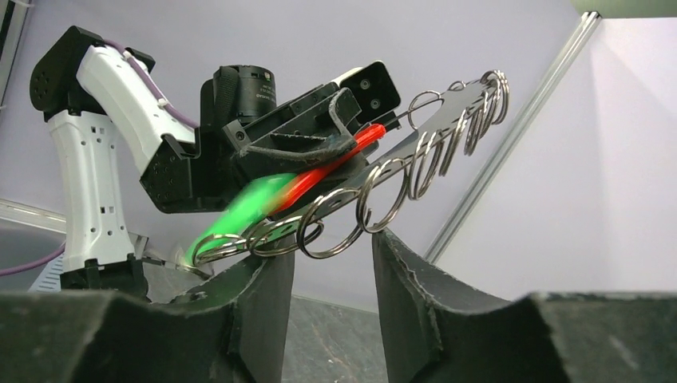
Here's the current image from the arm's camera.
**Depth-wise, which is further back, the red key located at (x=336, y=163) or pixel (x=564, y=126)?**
pixel (x=564, y=126)

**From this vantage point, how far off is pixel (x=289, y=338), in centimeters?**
69.1cm

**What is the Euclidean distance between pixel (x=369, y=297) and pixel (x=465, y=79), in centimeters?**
64.8cm

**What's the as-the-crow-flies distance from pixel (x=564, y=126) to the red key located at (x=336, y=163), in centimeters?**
86.5cm

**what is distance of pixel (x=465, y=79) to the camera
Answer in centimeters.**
82.2cm

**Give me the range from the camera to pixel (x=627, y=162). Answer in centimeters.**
68.4cm

